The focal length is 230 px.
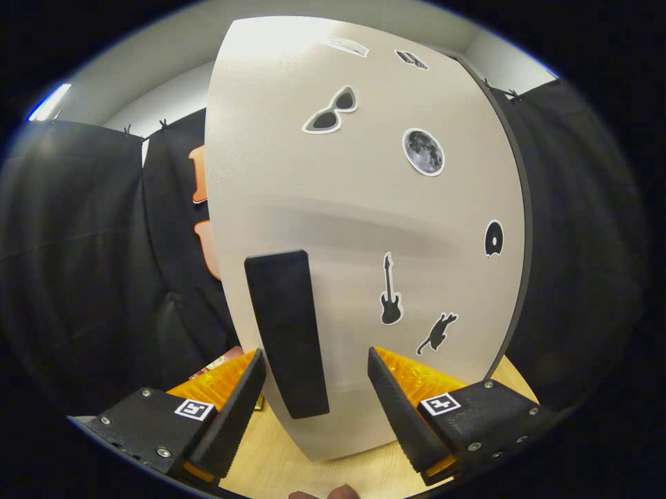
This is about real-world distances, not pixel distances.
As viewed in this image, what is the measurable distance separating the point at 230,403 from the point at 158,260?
1.086 meters

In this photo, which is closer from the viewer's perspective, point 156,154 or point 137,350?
point 137,350

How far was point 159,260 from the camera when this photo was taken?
2.747 ft

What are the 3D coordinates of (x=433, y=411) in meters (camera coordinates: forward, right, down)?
(0.059, 0.041, 0.071)

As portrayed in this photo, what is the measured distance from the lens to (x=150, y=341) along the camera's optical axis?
69.7 cm

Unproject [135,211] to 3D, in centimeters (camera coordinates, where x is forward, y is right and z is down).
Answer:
(77.2, -94.1, -23.0)

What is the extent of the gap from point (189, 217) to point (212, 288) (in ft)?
1.208

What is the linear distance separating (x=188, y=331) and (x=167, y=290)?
0.250 metres

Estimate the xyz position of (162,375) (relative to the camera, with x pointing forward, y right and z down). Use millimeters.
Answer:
(672, -789, 676)

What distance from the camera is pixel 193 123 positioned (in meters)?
0.792

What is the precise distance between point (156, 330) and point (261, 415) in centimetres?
68.9

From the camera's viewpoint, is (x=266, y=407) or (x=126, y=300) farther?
(x=126, y=300)

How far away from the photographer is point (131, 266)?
2.358 feet

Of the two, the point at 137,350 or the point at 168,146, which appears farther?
the point at 168,146

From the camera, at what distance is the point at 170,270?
0.844 m

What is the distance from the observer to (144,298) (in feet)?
2.430

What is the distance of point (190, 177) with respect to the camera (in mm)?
810

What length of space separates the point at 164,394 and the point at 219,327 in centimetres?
100.1

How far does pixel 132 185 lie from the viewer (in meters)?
0.754

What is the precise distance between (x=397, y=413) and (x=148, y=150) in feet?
4.745

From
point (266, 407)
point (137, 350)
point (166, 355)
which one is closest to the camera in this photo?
point (266, 407)

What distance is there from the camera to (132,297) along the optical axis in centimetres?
68.6

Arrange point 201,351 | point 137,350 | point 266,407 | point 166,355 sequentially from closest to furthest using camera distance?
point 266,407, point 137,350, point 166,355, point 201,351
